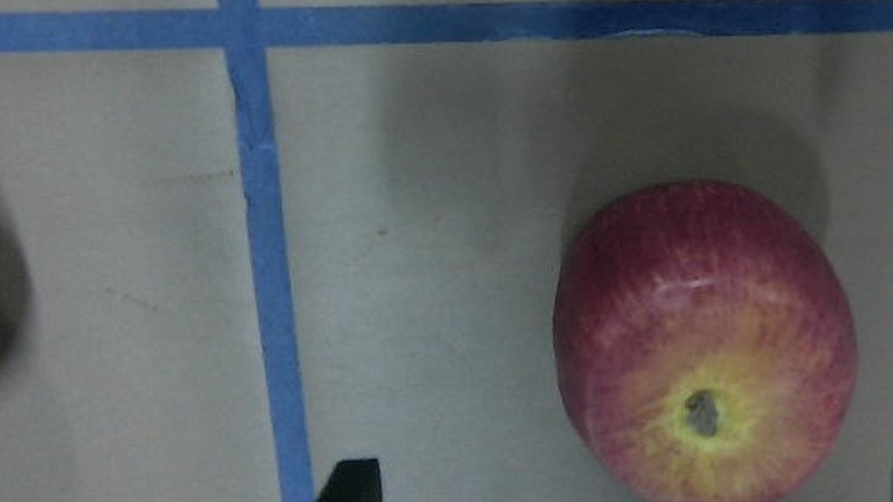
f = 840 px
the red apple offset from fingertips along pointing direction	1.1 inches.
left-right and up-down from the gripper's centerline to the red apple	Right 0.7 inches / up 0.8 inches.
